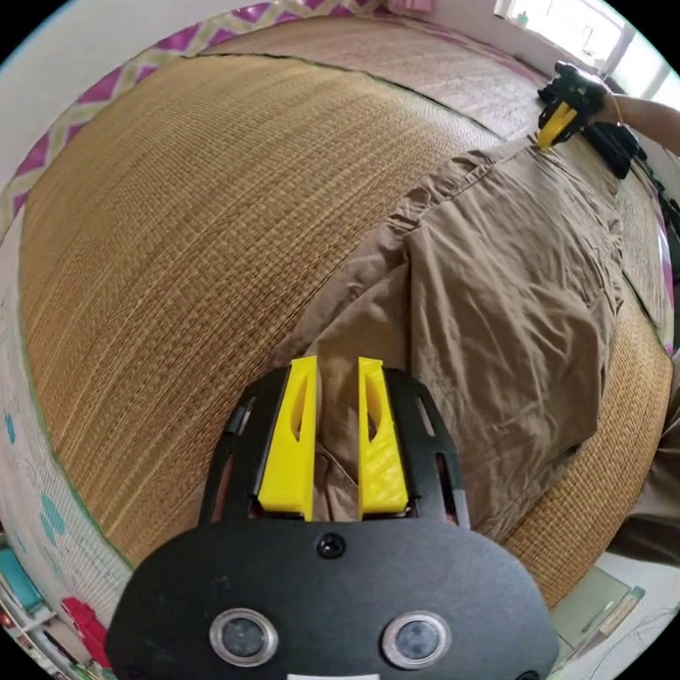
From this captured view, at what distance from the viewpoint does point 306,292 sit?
0.28 m

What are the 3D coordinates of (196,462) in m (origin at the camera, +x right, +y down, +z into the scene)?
(-0.173, 0.144, 0.243)

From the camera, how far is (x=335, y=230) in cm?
30.1

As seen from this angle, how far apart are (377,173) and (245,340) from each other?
0.31 meters

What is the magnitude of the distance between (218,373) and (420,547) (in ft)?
0.90

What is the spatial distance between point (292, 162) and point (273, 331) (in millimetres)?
280

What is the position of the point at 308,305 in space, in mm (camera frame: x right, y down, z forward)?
(-32, -35, 250)

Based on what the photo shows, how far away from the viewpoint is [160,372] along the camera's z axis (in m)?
0.27

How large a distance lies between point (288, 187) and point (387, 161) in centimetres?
16.1

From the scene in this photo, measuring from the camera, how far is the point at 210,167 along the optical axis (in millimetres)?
340

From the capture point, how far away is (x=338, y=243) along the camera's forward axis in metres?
0.30

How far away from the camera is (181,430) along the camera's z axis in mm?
253

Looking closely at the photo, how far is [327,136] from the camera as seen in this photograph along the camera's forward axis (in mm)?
349

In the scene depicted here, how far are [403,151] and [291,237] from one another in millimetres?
256

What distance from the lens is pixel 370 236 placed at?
0.905 ft

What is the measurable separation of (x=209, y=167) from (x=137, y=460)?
0.49 metres

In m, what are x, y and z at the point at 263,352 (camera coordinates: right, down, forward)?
(-0.087, 0.013, 0.270)

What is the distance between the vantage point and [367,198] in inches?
12.34
